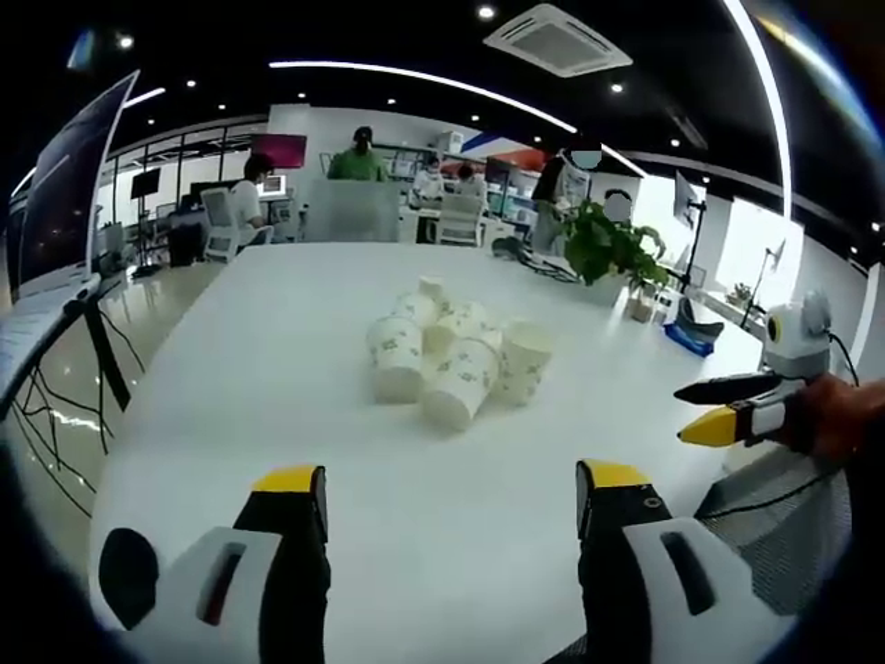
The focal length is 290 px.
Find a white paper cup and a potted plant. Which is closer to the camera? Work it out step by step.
White paper cup: at (459, 388), depth ≈ 27.4 cm
Potted plant: at (606, 255), depth ≈ 71.4 cm
Compare the depths: 27.4 < 71.4
Closer: white paper cup
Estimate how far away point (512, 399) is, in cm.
34.0
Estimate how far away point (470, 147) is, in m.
4.616
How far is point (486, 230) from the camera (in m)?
3.035
